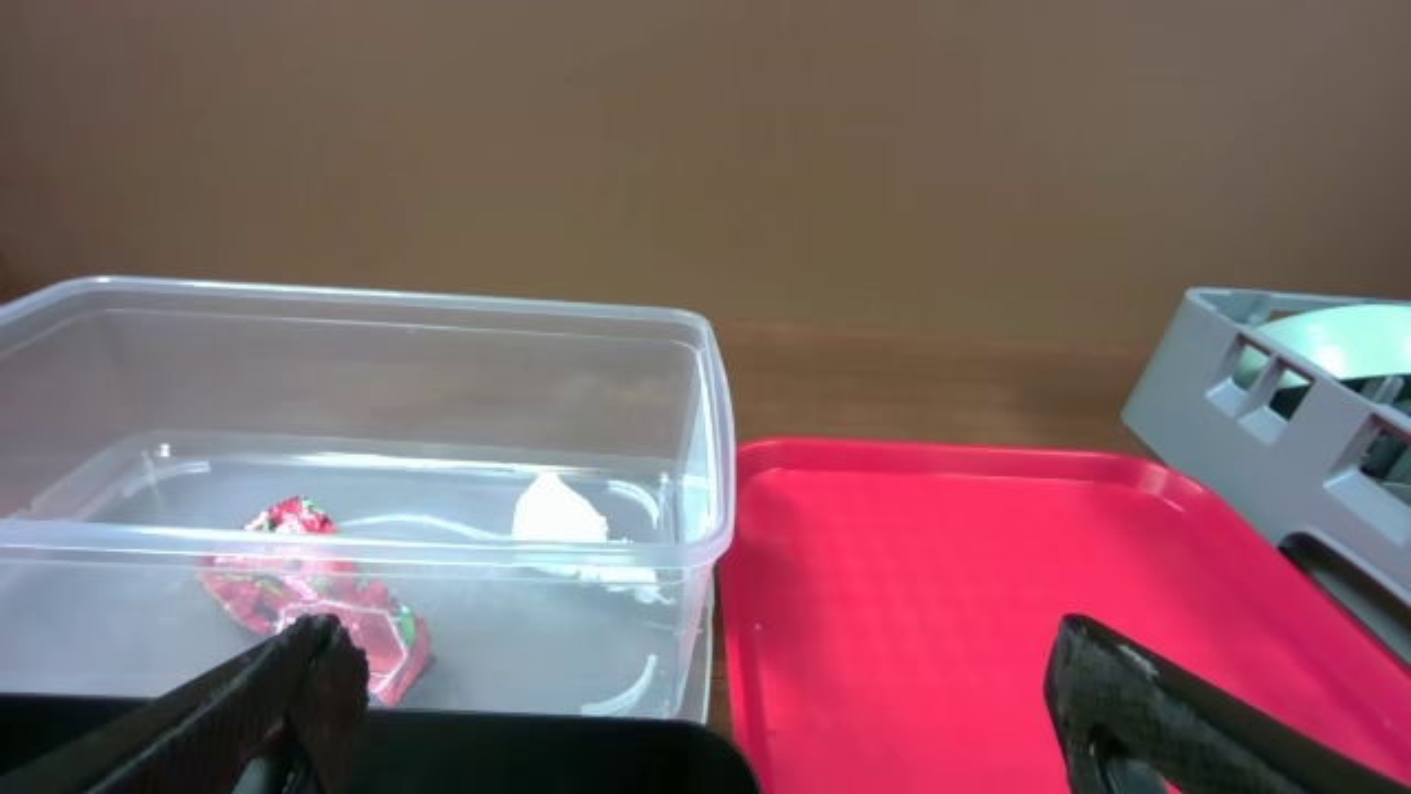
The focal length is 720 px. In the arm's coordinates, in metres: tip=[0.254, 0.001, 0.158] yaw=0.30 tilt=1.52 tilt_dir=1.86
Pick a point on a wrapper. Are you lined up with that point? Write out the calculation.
Wrapper: pixel (311, 596)
Going straight down, the gripper lands: below the image
Error right in the image ≈ -0.112 m
Error up in the image ≈ 0.093 m
Image right, in the arm's axes = (cos(yaw), sin(yaw)) = (cos(0.30), sin(0.30)) = (0.955, 0.296)
Image up, in the arm's axes = (-sin(yaw), cos(yaw)) = (-0.296, 0.955)
Move = error right × image right + error up × image up = -0.112 × (0.955, 0.296) + 0.093 × (-0.296, 0.955) = (-0.134, 0.056) m
Goal = tip + move = (0.254, 0.001) + (-0.134, 0.056) = (0.120, 0.057) m
Distance to move = √((-0.134)² + 0.056²) = 0.145 m
Lined up (within 0.02 m)? 0.145 ≥ 0.02, so no
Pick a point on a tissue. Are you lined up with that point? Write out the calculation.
Tissue: pixel (563, 508)
Going straight down, the gripper lands: below the image
Error right in the image ≈ -0.053 m
Error up in the image ≈ 0.197 m
Image right, in the arm's axes = (cos(yaw), sin(yaw)) = (cos(0.30), sin(0.30)) = (0.955, 0.296)
Image up, in the arm's axes = (-sin(yaw), cos(yaw)) = (-0.296, 0.955)
Move = error right × image right + error up × image up = -0.053 × (0.955, 0.296) + 0.197 × (-0.296, 0.955) = (-0.109, 0.172) m
Goal = tip + move = (0.254, 0.001) + (-0.109, 0.172) = (0.145, 0.173) m
Distance to move = √((-0.109)² + 0.172²) = 0.204 m
Lined up (within 0.02 m)? 0.204 ≥ 0.02, so no
